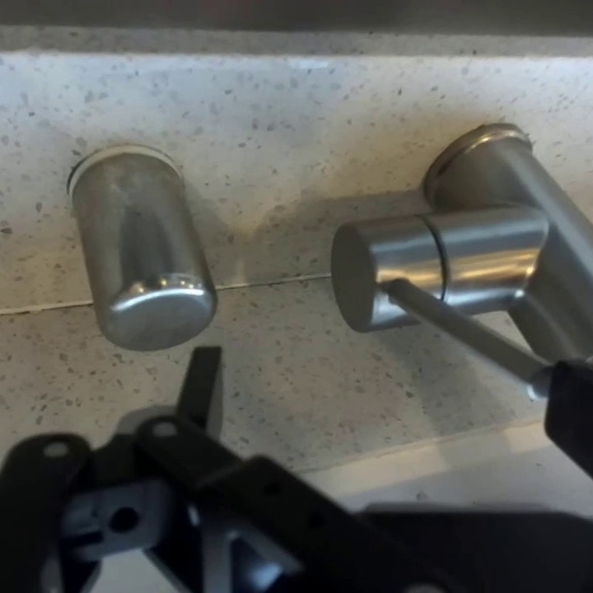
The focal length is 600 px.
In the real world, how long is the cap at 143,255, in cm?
Somewhere around 7.8cm.
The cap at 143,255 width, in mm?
roughly 41mm
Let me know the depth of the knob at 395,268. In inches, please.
The camera is 8.9in from the knob at 395,268.
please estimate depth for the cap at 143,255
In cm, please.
Looks like 20.6cm.
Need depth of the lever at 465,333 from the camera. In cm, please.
18.5cm.
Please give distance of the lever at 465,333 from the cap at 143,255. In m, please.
About 0.108m, straight-line.
